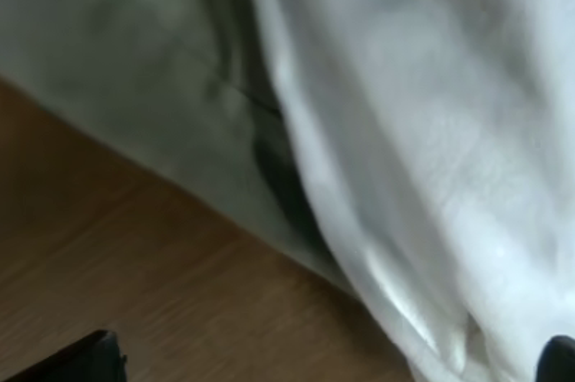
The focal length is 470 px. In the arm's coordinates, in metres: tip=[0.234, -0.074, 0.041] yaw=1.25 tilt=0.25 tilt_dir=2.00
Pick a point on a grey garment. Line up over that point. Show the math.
Grey garment: at (120, 61)
Going straight down, the gripper lands at: (299, 260)
Gap right in the image ≈ -0.045 m
Gap up in the image ≈ 0.059 m
Image right, in the arm's axes = (cos(yaw), sin(yaw)) = (cos(1.25), sin(1.25)) = (0.315, 0.949)
Image up, in the arm's axes = (-sin(yaw), cos(yaw)) = (-0.949, 0.315)
Move = gap right * image right + gap up * image up = -0.045 * (0.315, 0.949) + 0.059 * (-0.949, 0.315) = (-0.070, -0.024) m
Target = tip + move = (0.234, -0.074) + (-0.070, -0.024) = (0.164, -0.098) m
Length of the move = sqrt((-0.070)^2 + (-0.024)^2) = 0.074 m
Already lined up (within 0.02 m)? 0.074 >= 0.02, so no
